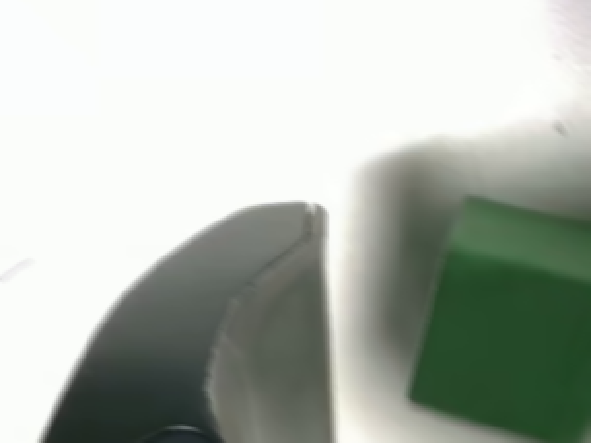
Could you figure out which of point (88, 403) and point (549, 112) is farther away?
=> Point (549, 112)
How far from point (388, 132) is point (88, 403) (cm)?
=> 11.4 centimetres
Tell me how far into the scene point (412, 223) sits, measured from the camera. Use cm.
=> 17.7 centimetres
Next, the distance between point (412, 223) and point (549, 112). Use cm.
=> 4.2 centimetres
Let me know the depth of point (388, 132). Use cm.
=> 17.2 centimetres
